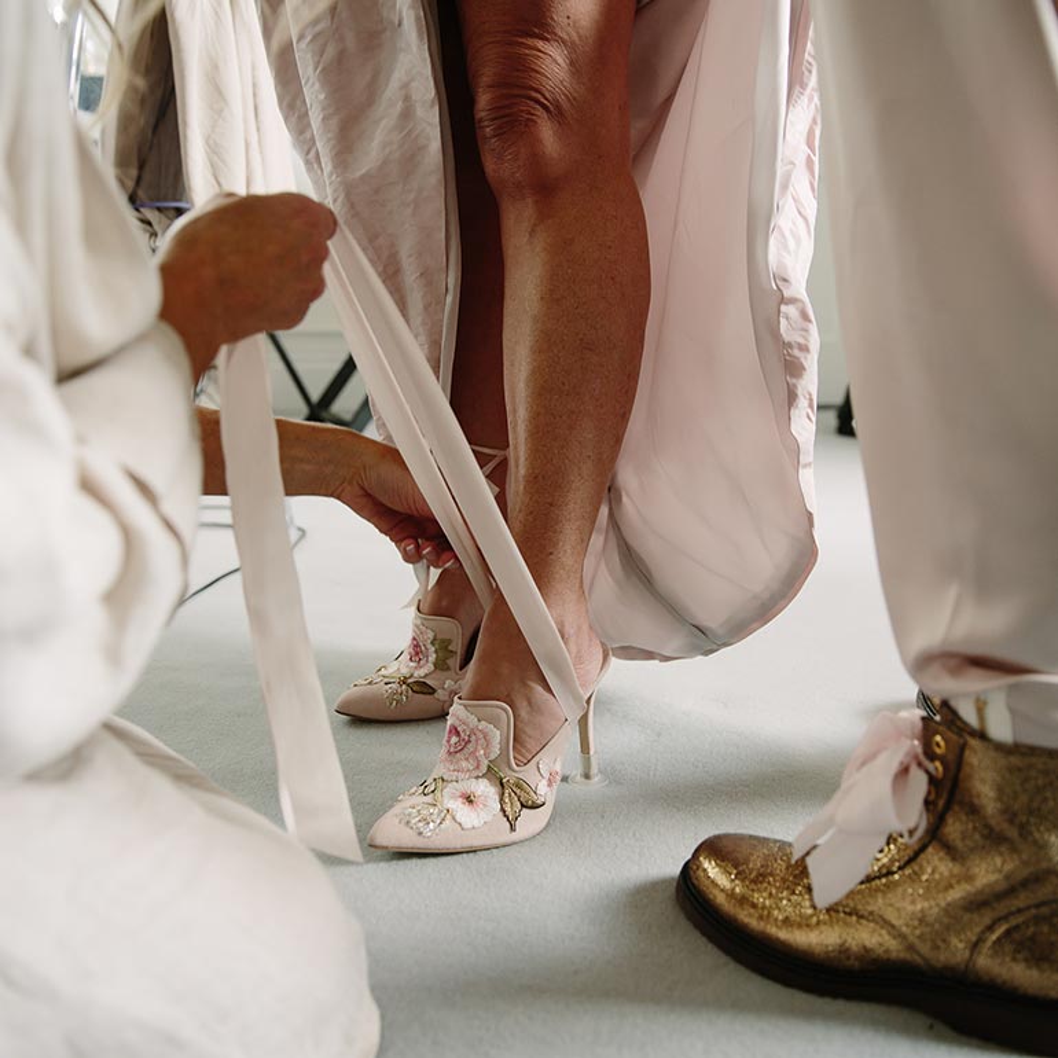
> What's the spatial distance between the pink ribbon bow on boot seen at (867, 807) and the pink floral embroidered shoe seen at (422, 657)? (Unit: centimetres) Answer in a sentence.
I'd say 58 centimetres.
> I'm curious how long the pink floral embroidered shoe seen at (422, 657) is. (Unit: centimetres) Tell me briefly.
Maybe 25 centimetres.
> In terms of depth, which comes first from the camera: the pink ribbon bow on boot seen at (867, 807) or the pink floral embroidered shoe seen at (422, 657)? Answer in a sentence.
That would be the pink ribbon bow on boot.
